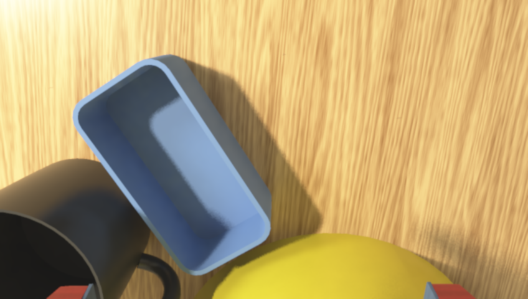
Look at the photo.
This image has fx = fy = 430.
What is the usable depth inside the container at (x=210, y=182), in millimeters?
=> About 38 millimeters.
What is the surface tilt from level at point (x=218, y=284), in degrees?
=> About 88°.
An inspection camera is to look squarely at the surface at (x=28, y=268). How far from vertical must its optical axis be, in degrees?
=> About 87°.
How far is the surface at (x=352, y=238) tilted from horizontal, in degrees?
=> About 88°.
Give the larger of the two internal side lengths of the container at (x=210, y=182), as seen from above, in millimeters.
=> About 110 millimeters.
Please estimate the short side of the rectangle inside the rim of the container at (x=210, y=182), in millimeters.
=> About 54 millimeters.
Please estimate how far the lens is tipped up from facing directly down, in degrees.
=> About 16°.
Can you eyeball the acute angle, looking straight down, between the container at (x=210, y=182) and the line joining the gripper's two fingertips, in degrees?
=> About 58°.
